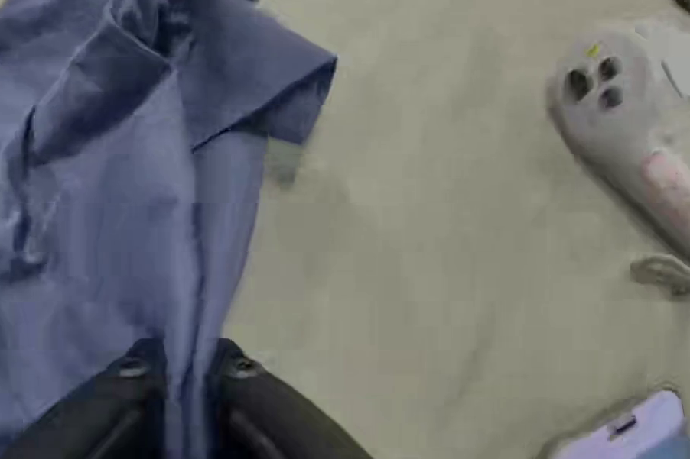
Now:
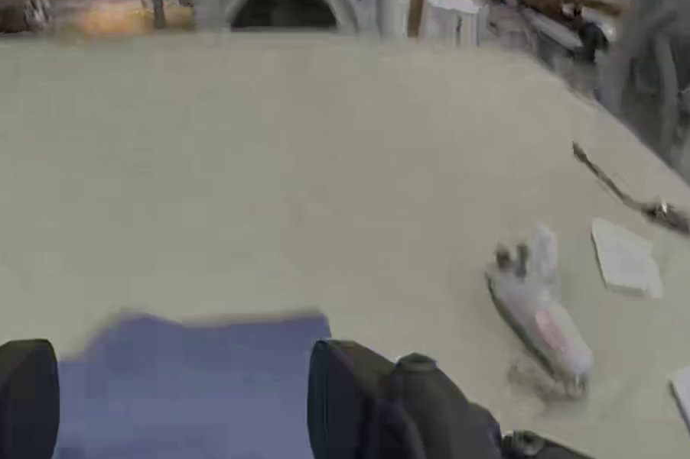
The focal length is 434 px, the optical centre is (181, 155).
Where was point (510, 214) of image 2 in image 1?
[541, 17]
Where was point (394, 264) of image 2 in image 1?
[413, 120]
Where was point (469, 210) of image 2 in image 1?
[486, 17]
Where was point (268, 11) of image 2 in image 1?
out of view
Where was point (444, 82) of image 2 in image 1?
out of view
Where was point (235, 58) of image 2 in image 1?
out of view
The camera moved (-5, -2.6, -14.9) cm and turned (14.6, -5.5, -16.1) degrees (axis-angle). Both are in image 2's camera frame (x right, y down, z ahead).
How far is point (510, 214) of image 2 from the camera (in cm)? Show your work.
Match in image 1: (541, 17)
Lens distortion: too large to triangulate
Depth by eye ≈ 36.3 cm
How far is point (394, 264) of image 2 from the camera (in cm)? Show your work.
Match in image 1: (413, 120)
Lens distortion: too large to triangulate
Depth by eye ≈ 33.0 cm
